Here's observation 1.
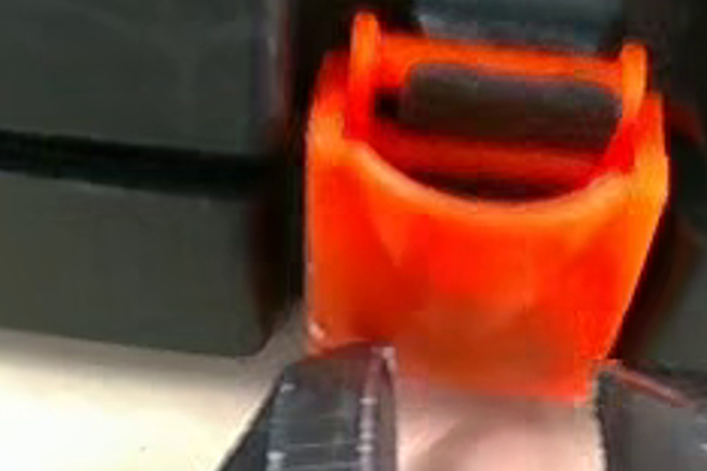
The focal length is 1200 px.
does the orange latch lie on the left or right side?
right
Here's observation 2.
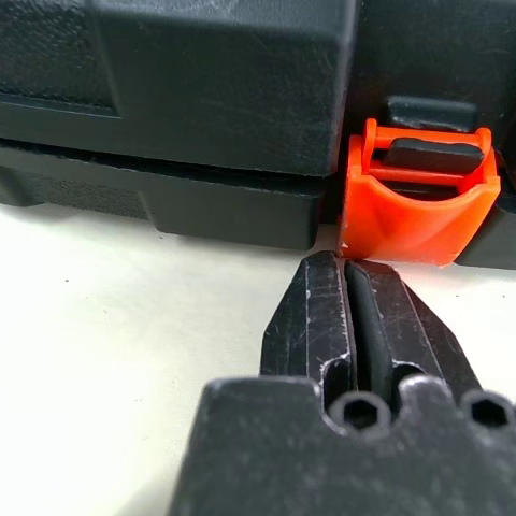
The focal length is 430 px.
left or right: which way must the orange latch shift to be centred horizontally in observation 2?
left
